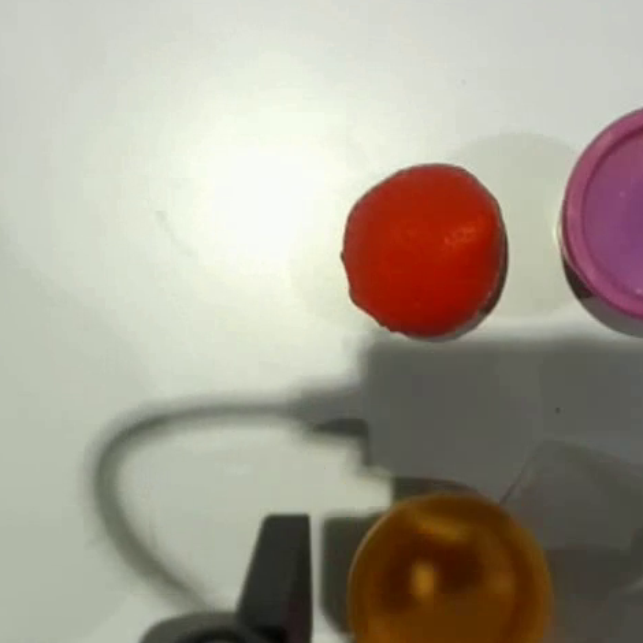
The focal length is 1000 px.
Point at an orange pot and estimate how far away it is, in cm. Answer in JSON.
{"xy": [452, 594], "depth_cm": 24.6}
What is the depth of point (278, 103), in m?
0.290
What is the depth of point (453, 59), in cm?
28.8
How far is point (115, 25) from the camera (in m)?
0.289
